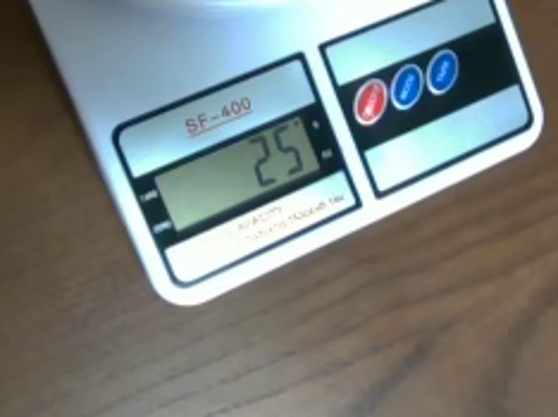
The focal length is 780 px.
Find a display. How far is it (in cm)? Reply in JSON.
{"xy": [239, 172], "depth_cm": 24.9}
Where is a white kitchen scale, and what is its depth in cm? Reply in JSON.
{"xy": [304, 84], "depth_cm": 25.5}
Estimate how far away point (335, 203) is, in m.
0.258
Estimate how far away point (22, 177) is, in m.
0.251
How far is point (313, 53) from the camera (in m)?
0.256
